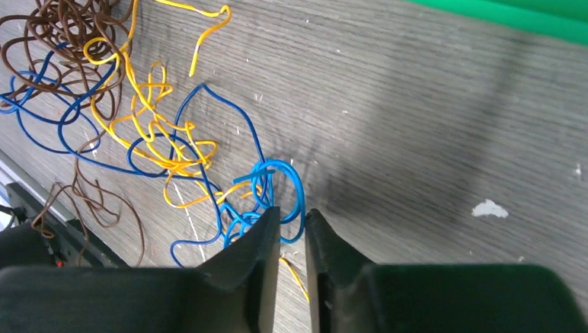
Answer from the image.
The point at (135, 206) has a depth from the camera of 0.257 m.
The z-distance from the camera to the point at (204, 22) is 0.162 m.
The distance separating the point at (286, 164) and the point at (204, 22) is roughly 0.081 m.
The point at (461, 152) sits 0.112 m from the camera.
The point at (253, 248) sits 0.094 m from the camera.
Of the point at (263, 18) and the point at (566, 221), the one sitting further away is the point at (263, 18).
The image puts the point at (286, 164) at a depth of 0.152 m.
